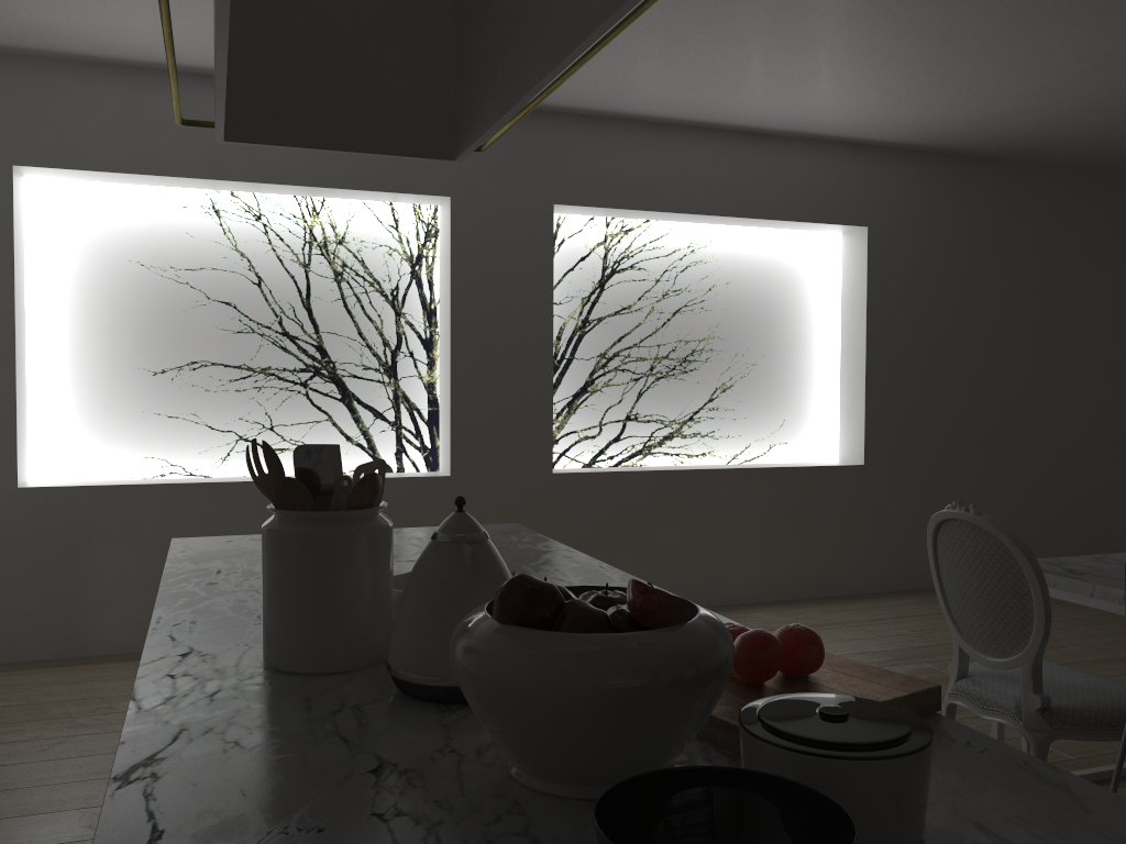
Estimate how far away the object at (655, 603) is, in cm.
90.4
